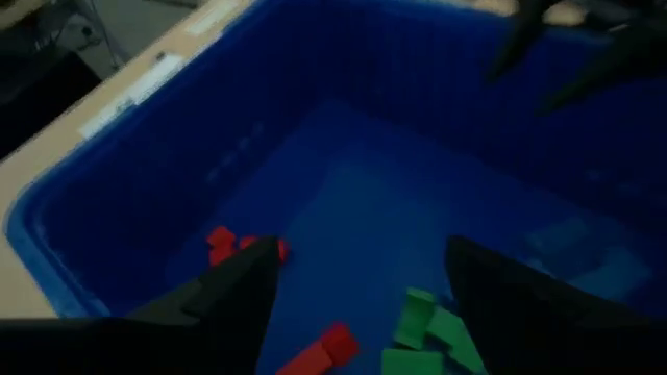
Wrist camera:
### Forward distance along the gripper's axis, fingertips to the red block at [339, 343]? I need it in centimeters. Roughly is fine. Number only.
19

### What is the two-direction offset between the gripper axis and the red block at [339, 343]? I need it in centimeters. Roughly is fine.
1 left; 23 down

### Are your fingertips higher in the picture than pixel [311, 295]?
yes

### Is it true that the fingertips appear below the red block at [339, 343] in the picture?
no

